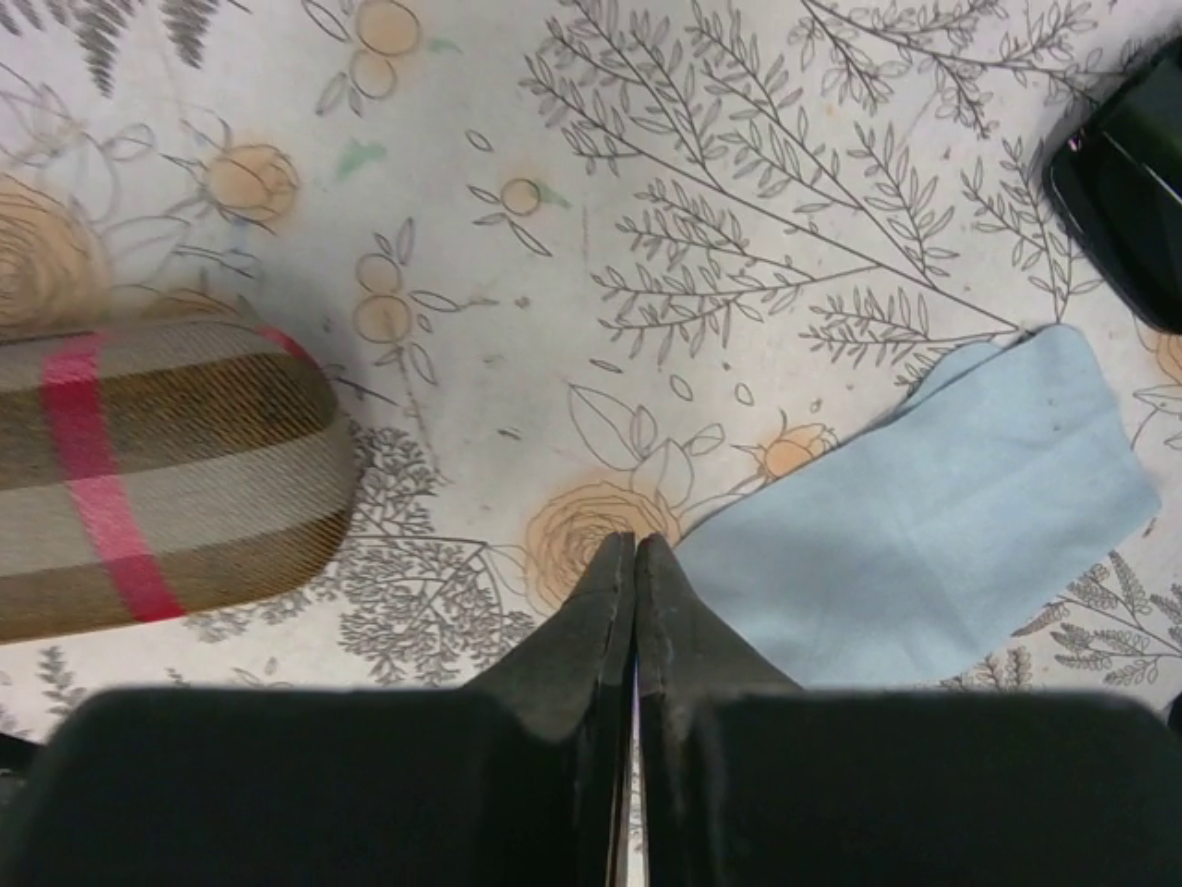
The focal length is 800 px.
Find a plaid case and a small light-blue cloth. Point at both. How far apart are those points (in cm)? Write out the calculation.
Plaid case: pixel (102, 475), depth ≈ 14.8 cm
Small light-blue cloth: pixel (876, 568), depth ≈ 21.0 cm
Difference across the image ≈ 16.5 cm
Depth difference = 21.0 − 14.8 = 6.2 cm
Total distance = √(difference across the image² + depth difference²) = √(16.5² + 6.2²) = 17.6 cm
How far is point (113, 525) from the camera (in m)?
0.15
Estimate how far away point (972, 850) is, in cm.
2.9
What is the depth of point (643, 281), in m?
0.19
